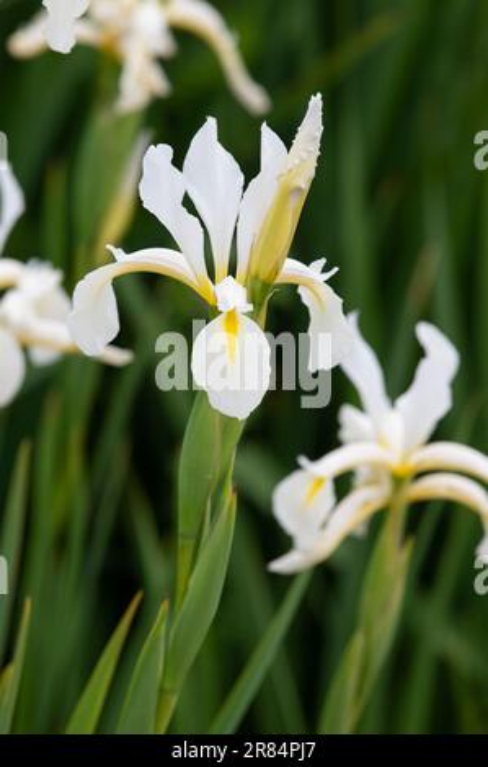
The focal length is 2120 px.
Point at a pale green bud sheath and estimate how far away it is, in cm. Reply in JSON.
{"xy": [286, 206], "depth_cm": 70.3}
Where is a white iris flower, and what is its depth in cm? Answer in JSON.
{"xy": [221, 289], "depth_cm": 69.2}
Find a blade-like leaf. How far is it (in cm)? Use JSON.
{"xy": [260, 661], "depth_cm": 82.3}
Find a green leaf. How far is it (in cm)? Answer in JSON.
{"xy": [196, 611], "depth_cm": 73.1}
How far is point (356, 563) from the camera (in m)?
1.146
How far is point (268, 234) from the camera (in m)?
0.705
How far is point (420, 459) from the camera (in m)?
0.870
